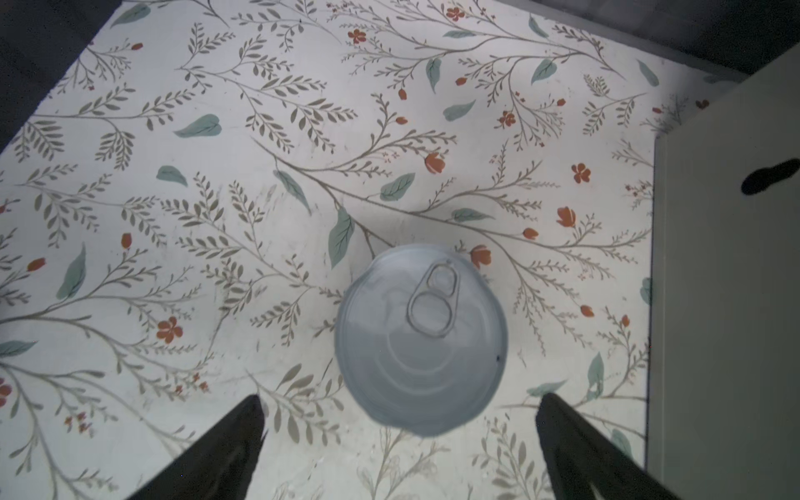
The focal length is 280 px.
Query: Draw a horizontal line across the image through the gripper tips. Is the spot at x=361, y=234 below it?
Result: no
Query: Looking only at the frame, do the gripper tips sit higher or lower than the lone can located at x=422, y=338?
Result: lower
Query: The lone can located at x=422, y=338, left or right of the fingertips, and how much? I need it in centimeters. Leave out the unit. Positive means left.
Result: -1.1
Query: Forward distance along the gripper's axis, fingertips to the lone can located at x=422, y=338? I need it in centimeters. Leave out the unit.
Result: 3.1
